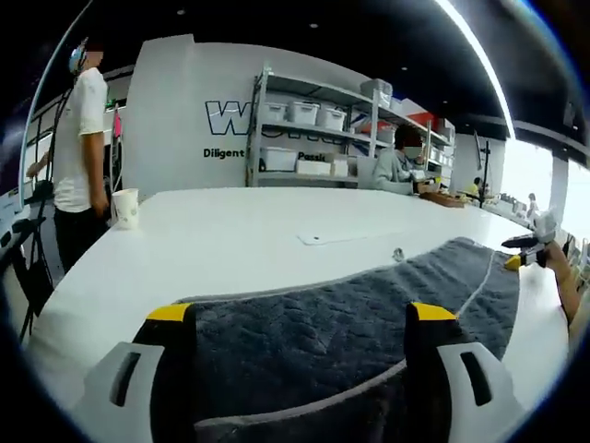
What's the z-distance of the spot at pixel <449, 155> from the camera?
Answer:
Roughly 352.2 centimetres.
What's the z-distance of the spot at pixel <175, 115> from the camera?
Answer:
Roughly 177.9 centimetres.
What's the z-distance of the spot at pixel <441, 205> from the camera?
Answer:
Roughly 100.7 centimetres.
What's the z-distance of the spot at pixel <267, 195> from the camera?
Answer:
Roughly 75.1 centimetres.
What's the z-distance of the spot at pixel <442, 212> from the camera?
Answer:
Roughly 78.2 centimetres.
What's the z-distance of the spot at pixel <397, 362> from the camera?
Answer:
Roughly 12.0 centimetres.
